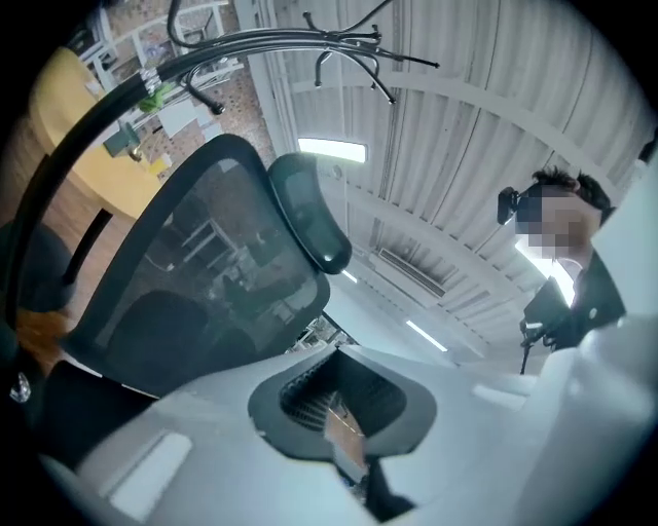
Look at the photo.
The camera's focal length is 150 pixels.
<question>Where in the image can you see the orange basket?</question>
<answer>Not found.</answer>
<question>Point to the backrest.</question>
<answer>(195, 276)</answer>
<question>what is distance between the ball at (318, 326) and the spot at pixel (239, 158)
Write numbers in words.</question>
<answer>Ball not found.</answer>
